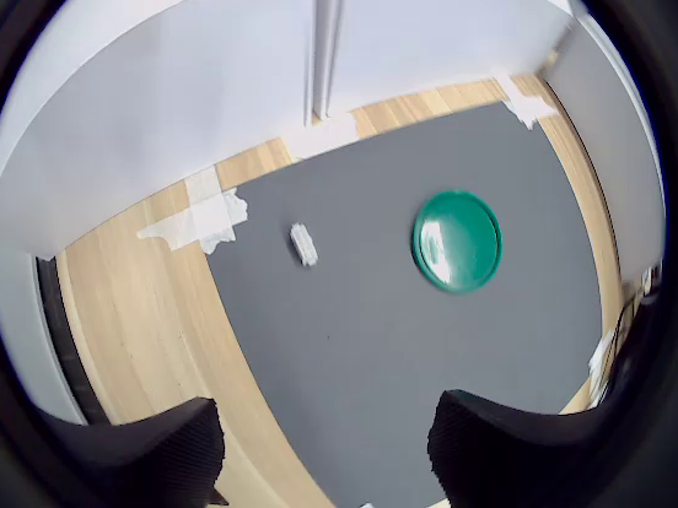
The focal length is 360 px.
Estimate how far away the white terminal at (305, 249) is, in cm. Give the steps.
Real size ≈ 3.3 cm
Endpoints: (294, 223), (313, 266)
Size in pixels = √((313 - 294)² + (266 - 223)²) = 47 px
Distance = focal length × real size / size in pixels = 360 × 3.3 / 47 = 25.3 cm
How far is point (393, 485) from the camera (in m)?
0.206
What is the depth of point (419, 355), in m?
0.246
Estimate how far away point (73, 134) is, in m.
0.141
